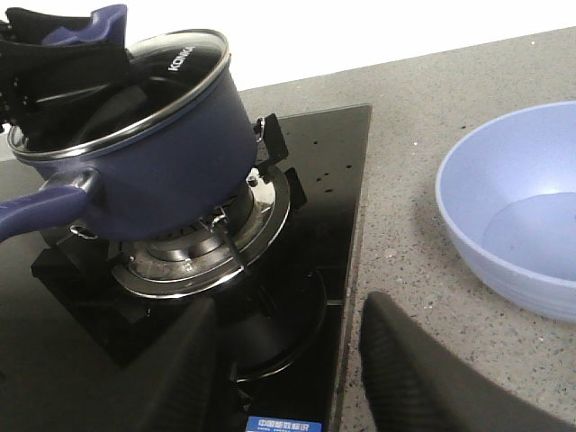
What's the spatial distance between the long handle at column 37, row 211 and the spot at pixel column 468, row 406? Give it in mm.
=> Roughly 242 mm
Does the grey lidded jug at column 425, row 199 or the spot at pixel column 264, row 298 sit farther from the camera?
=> I don't see a grey lidded jug.
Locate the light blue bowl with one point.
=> column 517, row 207
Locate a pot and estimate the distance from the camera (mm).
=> column 157, row 171, 277 mm
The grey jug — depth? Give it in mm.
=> I'd need a view that shows the grey jug, and this one doesn't.
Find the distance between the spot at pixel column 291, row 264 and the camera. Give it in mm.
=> Roughly 351 mm
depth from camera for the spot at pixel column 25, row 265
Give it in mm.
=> Roughly 463 mm
